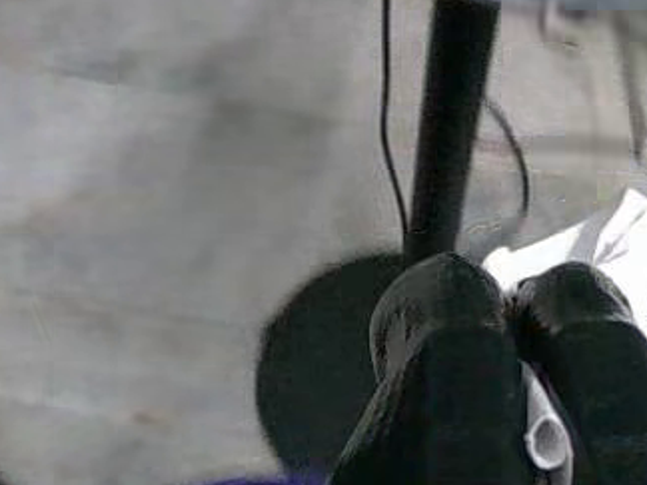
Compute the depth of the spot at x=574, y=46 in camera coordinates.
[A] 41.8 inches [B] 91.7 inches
[A] 41.8 inches

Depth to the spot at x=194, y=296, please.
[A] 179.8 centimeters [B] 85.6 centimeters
[B] 85.6 centimeters

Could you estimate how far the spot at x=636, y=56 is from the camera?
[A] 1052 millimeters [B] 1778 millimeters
[A] 1052 millimeters

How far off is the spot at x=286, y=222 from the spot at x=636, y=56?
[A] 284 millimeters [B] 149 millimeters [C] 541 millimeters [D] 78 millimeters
[C] 541 millimeters

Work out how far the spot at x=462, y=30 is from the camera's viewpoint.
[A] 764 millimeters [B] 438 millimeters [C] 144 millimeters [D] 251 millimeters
[B] 438 millimeters

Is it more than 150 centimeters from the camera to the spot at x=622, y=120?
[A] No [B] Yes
[A] No

